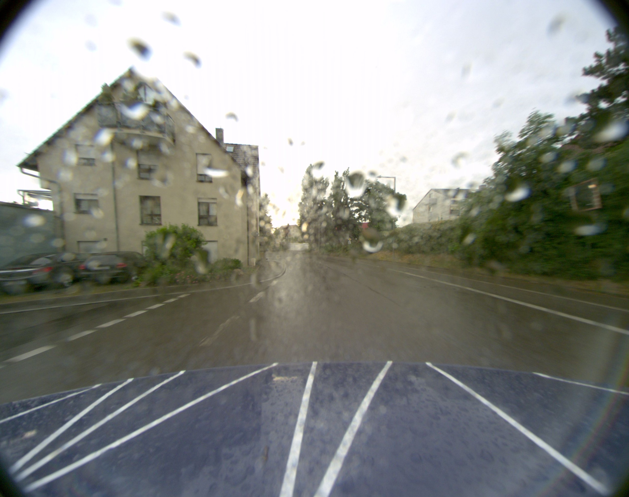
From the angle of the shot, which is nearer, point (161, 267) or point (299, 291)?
point (299, 291)

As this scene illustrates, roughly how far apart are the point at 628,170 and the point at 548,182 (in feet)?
6.31

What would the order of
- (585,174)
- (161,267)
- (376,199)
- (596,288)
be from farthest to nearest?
(376,199) > (161,267) > (585,174) > (596,288)

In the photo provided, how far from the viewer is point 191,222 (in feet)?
45.8

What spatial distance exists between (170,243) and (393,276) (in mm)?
11660

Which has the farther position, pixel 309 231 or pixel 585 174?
pixel 309 231

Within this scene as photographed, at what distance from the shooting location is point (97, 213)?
13049mm

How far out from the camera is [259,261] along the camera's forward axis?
20.3m

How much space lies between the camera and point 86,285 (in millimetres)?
9198

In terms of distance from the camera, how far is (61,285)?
8982 mm

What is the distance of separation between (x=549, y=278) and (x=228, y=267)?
13.5 metres

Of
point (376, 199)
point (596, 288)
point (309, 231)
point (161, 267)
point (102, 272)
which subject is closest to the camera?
point (596, 288)

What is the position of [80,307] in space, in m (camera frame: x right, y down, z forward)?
(-7.62, 1.84, 7.15)

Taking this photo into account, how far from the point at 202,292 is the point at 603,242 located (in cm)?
1334

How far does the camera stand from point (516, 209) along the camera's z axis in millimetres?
9362

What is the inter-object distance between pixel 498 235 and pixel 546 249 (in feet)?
6.84

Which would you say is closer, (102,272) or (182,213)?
(102,272)

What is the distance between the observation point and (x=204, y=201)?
46.3 ft

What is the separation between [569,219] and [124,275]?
1726cm

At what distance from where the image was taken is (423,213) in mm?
51438

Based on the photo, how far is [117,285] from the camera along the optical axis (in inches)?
401

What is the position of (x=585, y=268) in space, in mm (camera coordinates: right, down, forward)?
(8549, 537, 7003)

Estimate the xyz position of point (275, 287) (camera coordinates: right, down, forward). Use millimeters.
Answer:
(-1787, 1608, 9757)
